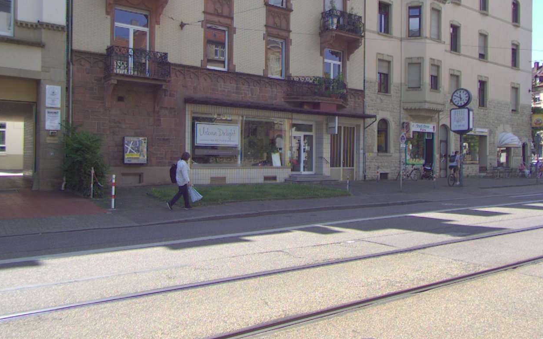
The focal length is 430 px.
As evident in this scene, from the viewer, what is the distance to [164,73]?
17.7 metres

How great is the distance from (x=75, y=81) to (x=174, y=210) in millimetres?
7952

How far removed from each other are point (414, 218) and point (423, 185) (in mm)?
11653

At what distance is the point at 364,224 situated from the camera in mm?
9745

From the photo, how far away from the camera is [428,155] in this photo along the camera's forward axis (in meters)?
29.9

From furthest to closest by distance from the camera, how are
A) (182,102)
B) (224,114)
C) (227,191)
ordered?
(224,114) > (182,102) > (227,191)

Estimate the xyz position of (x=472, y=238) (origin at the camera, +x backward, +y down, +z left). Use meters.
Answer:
(-8.23, 1.20, -3.66)

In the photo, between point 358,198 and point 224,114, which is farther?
point 224,114

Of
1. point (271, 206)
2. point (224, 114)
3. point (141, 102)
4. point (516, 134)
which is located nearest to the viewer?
point (271, 206)

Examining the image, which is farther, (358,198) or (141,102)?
(141,102)

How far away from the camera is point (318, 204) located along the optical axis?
1366 centimetres

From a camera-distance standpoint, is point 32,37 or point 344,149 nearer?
point 32,37

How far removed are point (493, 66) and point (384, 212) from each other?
28492 millimetres

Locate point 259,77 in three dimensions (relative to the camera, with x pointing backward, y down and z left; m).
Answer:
(-20.83, -4.33, 0.60)

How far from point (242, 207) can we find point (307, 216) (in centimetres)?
196

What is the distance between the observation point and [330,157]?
24635 millimetres

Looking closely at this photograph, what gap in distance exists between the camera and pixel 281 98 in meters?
21.9

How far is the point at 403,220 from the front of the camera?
10.4m

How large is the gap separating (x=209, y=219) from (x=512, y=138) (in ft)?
104

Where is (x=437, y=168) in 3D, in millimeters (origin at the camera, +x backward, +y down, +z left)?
(-31051, -104, -11538)

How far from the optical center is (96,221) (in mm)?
9326

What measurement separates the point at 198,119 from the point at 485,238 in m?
17.3

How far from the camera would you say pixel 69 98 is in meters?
15.5
